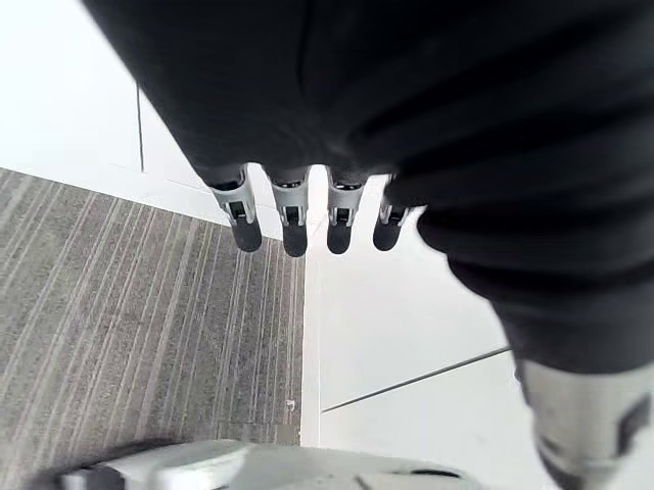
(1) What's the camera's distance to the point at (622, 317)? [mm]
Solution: It's 66 mm away.
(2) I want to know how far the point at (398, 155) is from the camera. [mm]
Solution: It's about 68 mm away.
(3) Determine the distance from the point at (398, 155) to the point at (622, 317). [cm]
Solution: Around 6.1 cm.
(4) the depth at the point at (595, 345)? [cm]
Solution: 7.5 cm.
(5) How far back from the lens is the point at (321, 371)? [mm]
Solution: Looks like 555 mm.
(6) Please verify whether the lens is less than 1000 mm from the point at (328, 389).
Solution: Yes.
